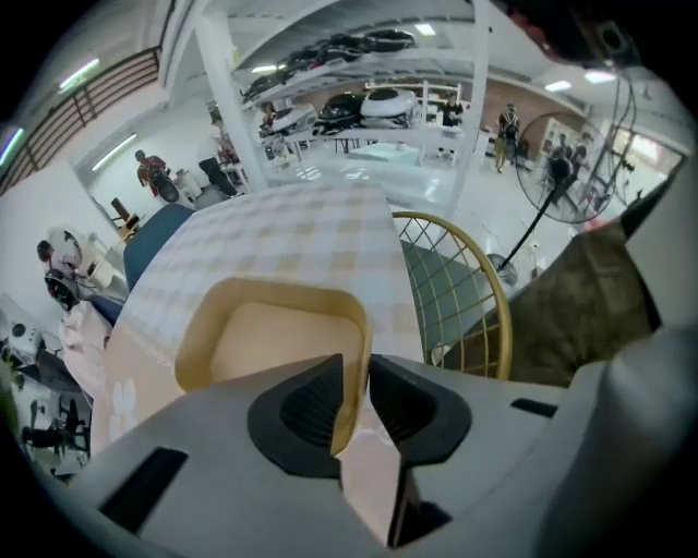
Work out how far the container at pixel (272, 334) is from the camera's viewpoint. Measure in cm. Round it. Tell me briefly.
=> The z-distance from the camera to the container at pixel (272, 334) is 13 cm.
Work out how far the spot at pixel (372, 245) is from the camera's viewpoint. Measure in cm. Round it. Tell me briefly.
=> The z-distance from the camera to the spot at pixel (372, 245) is 21 cm.
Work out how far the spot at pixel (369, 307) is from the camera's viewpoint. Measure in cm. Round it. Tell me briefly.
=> The z-distance from the camera to the spot at pixel (369, 307) is 16 cm.
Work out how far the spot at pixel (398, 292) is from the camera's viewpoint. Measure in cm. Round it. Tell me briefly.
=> The z-distance from the camera to the spot at pixel (398, 292) is 16 cm.
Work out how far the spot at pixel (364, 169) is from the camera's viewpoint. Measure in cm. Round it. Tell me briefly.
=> The z-distance from the camera to the spot at pixel (364, 169) is 133 cm.
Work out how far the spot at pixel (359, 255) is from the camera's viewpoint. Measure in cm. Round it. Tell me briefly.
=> The z-distance from the camera to the spot at pixel (359, 255) is 20 cm.
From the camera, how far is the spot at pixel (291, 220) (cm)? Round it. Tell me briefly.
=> The distance from the camera to the spot at pixel (291, 220) is 26 cm.
